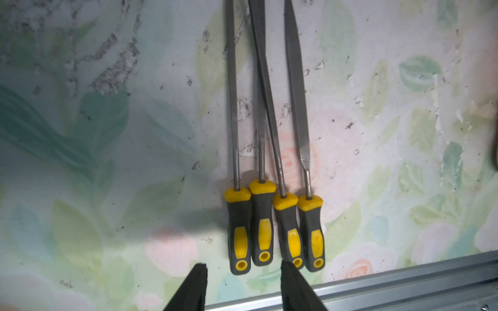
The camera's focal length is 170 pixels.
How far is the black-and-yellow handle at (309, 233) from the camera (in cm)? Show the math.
Real span ≈ 1.5 cm
Edge pixels: (300, 233), (322, 233)
Apparent span = 322 - 300 = 22 px
Depth = focal length * real span / apparent span = 170 * 1.5 / 22 = 11.6 cm
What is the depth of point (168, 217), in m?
0.113
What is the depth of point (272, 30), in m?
0.093
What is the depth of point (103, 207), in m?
0.104
